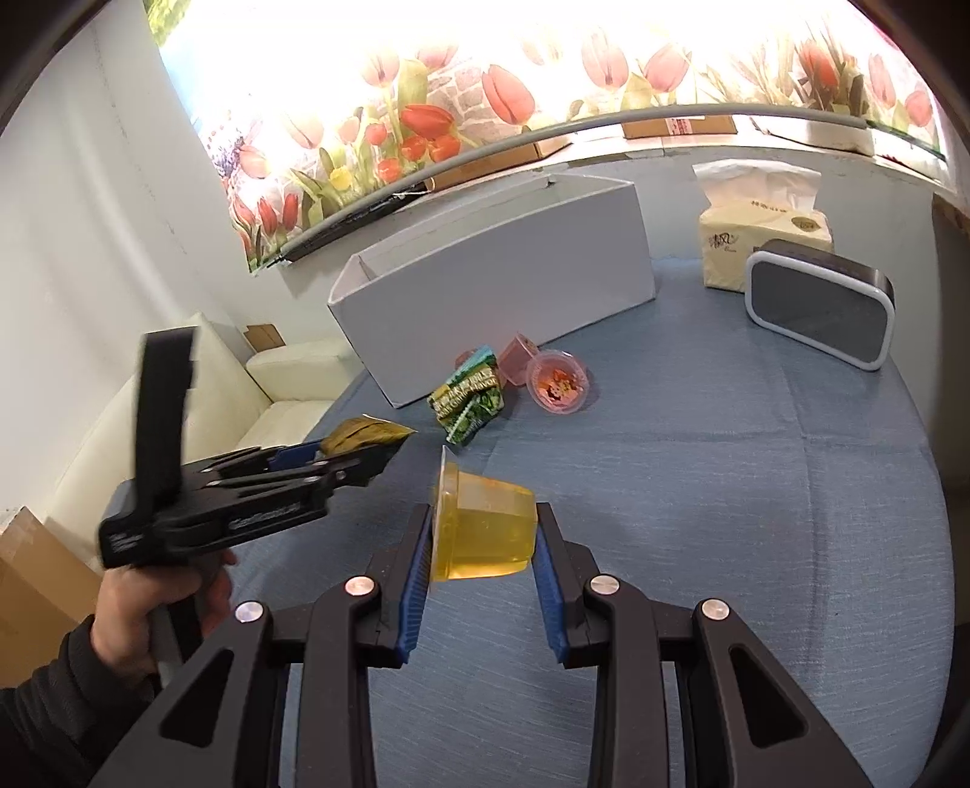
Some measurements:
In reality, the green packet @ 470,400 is 5.6 centimeters wide.
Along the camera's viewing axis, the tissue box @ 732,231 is 24.5 centimeters out.
